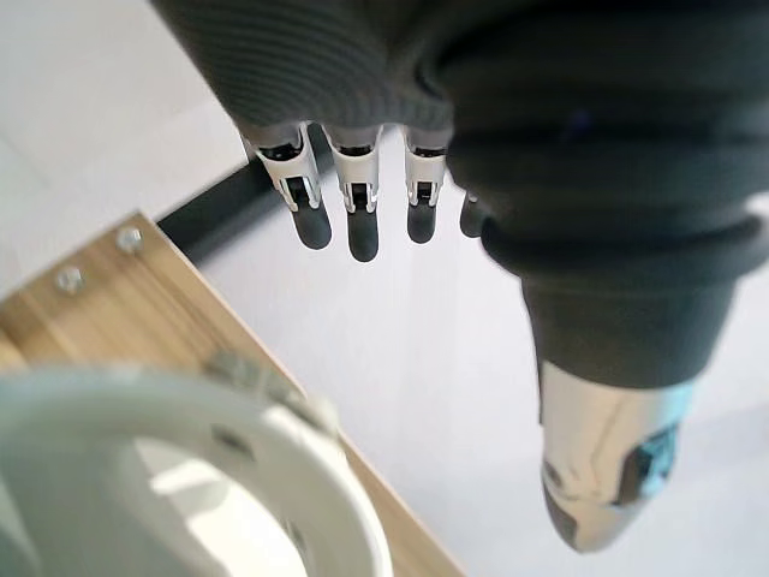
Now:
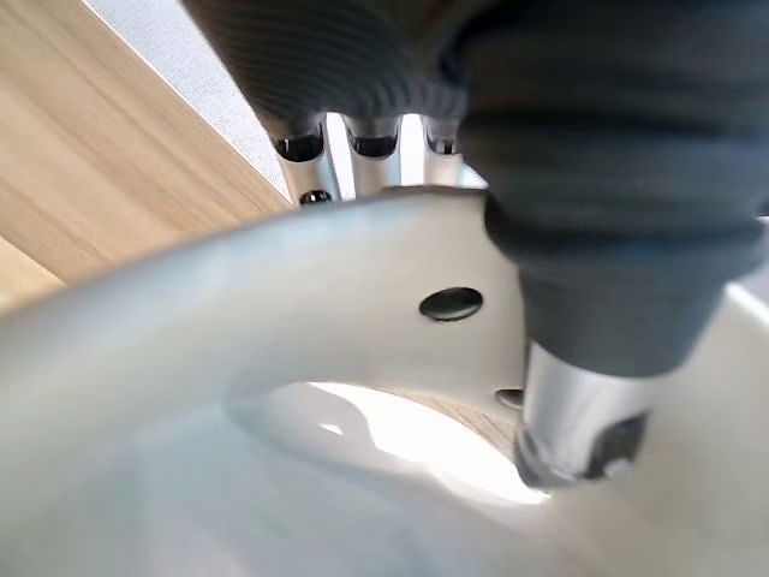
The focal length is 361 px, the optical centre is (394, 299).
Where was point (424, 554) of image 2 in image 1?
out of view
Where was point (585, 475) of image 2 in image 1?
on the gripper
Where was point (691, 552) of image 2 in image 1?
out of view
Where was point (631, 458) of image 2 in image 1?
on the gripper
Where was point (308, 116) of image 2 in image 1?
on the gripper
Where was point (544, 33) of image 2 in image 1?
on the gripper
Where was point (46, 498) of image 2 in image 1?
out of view
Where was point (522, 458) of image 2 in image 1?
on the gripper
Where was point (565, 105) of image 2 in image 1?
on the gripper
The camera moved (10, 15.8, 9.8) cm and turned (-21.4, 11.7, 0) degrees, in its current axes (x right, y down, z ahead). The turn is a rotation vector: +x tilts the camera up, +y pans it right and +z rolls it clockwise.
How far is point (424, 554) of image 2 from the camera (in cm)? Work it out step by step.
In image 1: out of view, so can't triangulate
Depth ≈ 9.9 cm
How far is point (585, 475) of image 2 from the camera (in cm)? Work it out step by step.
In image 1: it moves with the camera, so can't triangulate
Depth ≈ 6.2 cm
